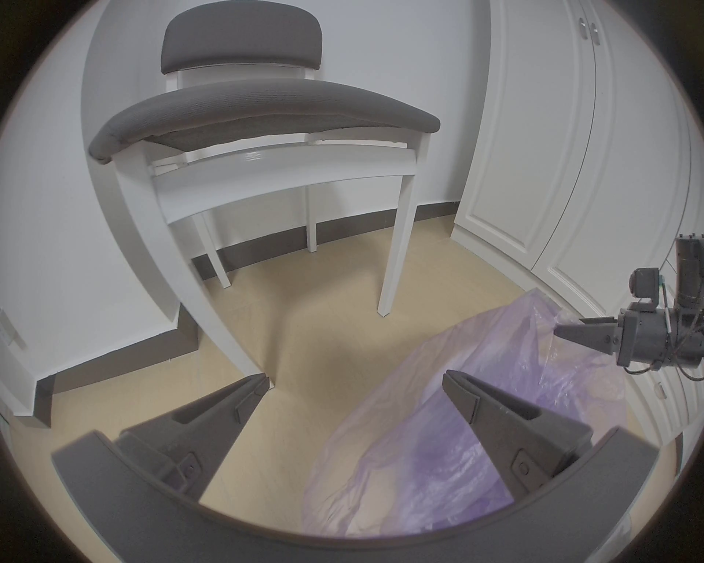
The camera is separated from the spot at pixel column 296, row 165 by 0.154 m.
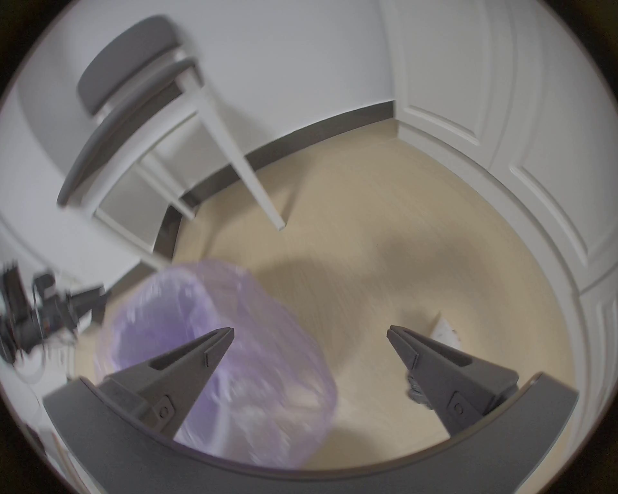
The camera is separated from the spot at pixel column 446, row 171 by 0.423 m.
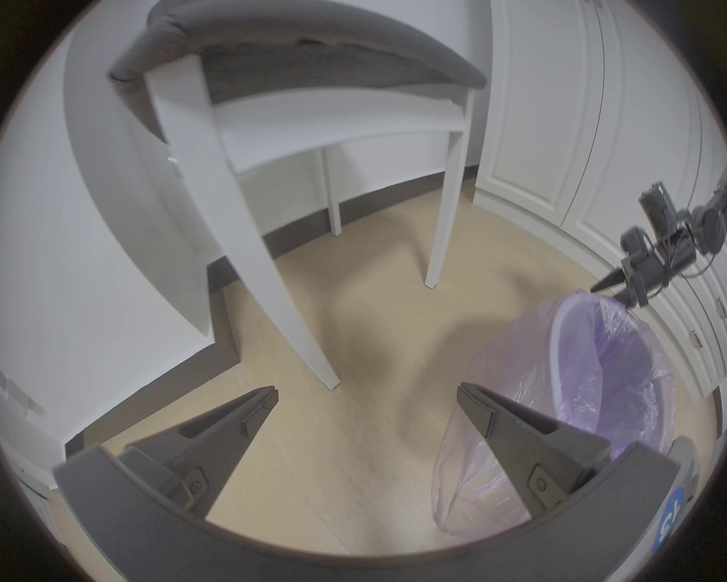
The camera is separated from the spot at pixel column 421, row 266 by 0.540 m.
